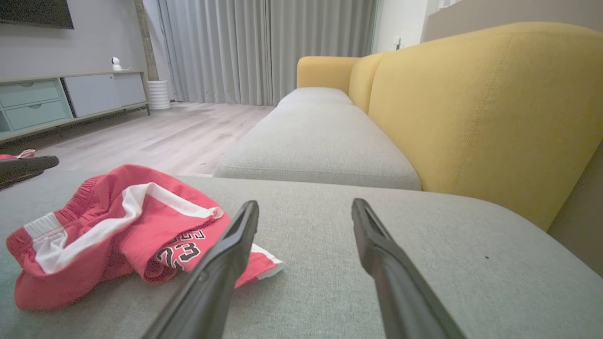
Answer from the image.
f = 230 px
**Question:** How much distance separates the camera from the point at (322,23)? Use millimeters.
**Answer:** 3112 mm

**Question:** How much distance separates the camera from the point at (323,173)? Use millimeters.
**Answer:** 575 mm

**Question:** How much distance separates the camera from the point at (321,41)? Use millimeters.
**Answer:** 3208 mm

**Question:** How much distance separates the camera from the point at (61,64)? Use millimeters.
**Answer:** 2009 mm

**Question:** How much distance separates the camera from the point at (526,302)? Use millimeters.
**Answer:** 211 mm

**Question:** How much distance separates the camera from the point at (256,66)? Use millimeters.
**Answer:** 3422 mm

